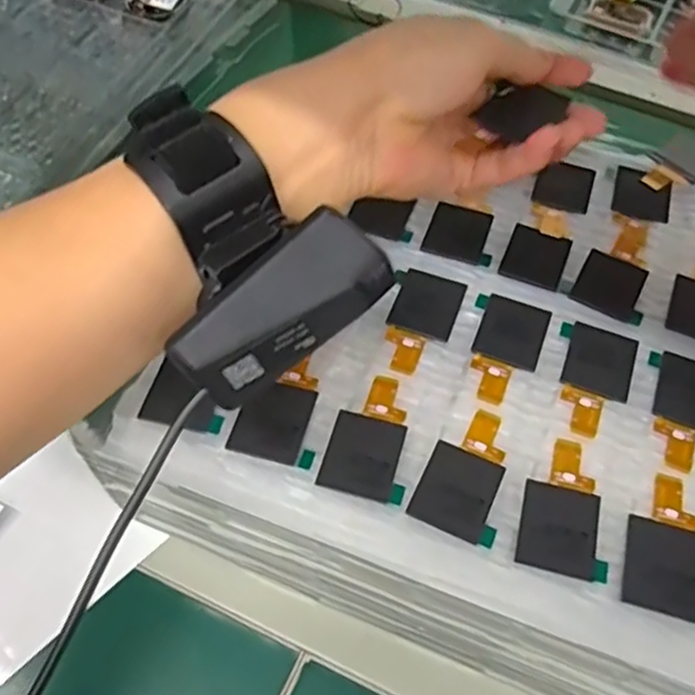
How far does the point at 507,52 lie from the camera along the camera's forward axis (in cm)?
27.4

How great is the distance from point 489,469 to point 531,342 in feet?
0.206

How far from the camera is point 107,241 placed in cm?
21.2

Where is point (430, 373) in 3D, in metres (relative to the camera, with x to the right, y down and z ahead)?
(0.035, 0.011, 0.290)

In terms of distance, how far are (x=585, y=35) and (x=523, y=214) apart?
299 mm

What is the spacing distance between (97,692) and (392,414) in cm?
30.5

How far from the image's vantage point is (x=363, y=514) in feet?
0.862

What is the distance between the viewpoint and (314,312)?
0.709 ft

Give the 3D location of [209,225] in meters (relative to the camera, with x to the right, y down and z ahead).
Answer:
(-0.043, -0.039, 0.224)

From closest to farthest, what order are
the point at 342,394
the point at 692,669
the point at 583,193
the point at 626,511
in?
the point at 692,669 < the point at 626,511 < the point at 342,394 < the point at 583,193

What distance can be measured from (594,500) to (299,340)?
12.7cm

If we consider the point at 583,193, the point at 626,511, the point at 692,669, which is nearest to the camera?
the point at 692,669

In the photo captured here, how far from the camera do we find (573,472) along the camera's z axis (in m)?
0.265

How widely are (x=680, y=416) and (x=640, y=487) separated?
3.7 cm

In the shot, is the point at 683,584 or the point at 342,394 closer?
the point at 683,584

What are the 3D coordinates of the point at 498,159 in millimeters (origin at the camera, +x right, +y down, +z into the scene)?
(62, -77, 286)

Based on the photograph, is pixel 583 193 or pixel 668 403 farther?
pixel 583 193

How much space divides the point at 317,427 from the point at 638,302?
0.504 feet

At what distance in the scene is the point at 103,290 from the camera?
20.9cm

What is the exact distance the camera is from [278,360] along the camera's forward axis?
0.735 feet

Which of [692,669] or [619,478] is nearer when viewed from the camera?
[692,669]

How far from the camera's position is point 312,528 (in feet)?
0.870

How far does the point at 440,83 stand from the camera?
25.4 cm
